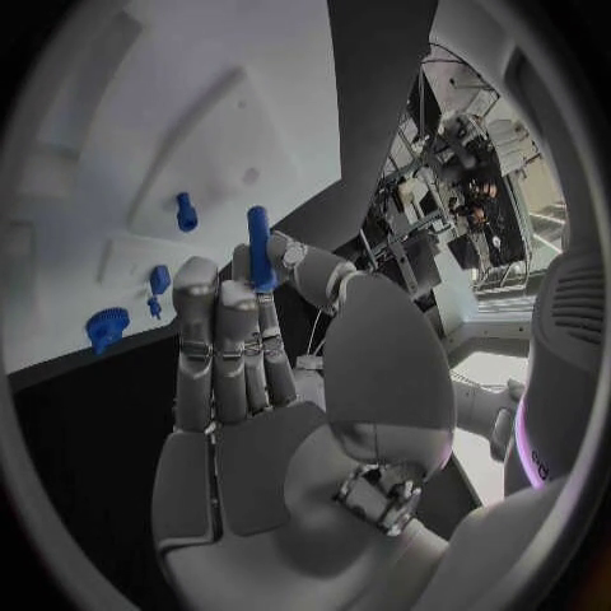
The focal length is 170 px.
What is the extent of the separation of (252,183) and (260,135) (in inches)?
1.62

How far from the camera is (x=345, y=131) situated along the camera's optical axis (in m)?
0.127

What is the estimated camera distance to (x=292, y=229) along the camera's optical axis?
276mm

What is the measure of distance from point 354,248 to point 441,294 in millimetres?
2648

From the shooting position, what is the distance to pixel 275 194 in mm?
163

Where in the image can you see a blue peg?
(259, 248)

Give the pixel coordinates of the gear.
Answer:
[107,327]

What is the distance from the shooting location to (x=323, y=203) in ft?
0.803

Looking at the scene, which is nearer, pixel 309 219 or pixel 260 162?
pixel 260 162

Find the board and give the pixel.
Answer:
[153, 116]

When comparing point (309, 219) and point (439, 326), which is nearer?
point (309, 219)

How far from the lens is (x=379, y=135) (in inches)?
5.72

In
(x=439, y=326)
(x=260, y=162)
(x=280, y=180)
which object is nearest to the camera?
(x=260, y=162)

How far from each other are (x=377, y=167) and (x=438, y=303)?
3527 mm

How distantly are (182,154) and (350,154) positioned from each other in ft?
0.557

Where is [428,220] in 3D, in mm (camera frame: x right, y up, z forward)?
(889, 469, 947)

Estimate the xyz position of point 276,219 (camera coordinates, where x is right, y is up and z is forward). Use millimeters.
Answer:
(-32, 91, 216)

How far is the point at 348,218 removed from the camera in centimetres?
37.2

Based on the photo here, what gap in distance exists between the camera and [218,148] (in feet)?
0.267

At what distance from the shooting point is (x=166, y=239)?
119 mm
